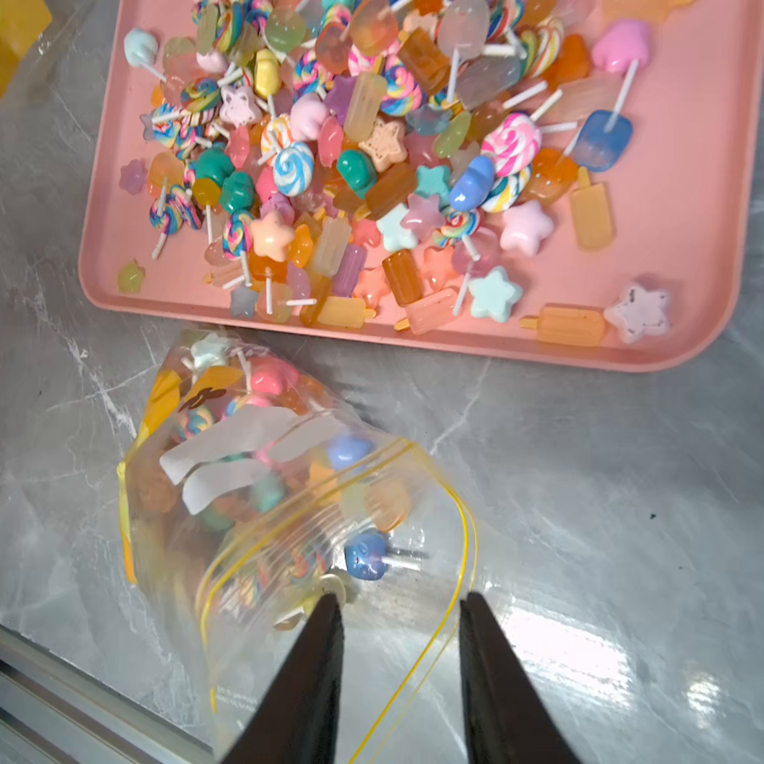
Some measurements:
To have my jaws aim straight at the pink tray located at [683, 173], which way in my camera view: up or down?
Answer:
Up from the camera's view.
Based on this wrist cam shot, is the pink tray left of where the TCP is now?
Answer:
No
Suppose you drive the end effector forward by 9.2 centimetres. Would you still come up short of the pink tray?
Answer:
Yes
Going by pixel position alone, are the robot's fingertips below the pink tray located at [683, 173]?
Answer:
Yes.
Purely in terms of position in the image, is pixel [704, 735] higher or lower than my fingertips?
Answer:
In the image, pixel [704, 735] appears lower than the fingertips.
